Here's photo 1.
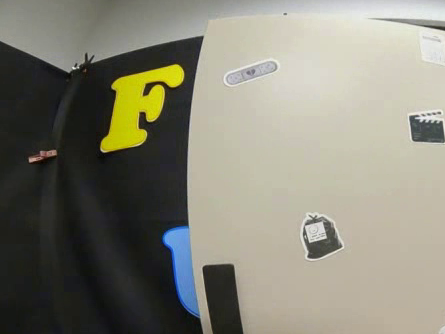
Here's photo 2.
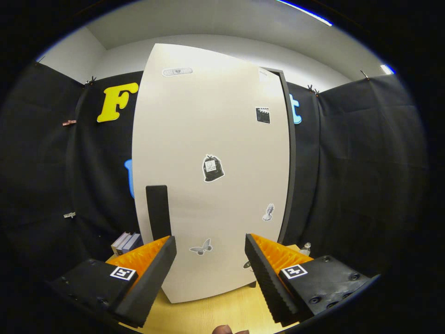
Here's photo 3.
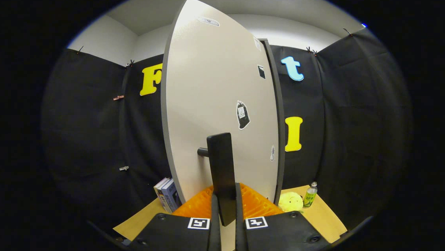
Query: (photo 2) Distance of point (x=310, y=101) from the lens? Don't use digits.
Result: Ninety-eight centimetres.
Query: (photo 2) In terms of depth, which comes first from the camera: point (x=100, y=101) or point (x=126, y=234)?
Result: Point (x=126, y=234).
